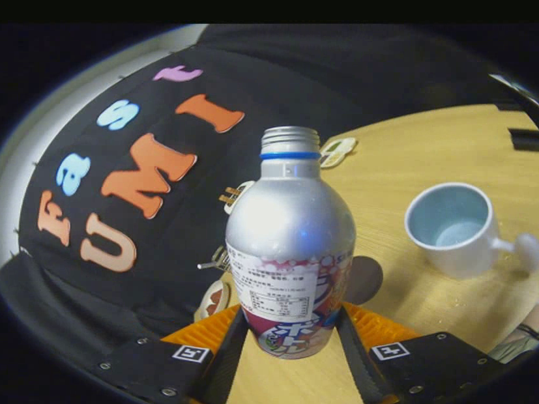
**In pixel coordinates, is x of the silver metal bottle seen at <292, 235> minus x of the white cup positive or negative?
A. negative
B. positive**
A

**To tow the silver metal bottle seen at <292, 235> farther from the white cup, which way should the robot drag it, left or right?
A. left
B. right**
A

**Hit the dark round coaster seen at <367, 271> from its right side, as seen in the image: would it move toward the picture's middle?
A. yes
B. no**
A

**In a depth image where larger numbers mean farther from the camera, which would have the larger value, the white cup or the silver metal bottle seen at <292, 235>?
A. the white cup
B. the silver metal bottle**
A

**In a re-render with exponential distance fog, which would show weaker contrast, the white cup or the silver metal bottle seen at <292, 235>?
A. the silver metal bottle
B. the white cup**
B

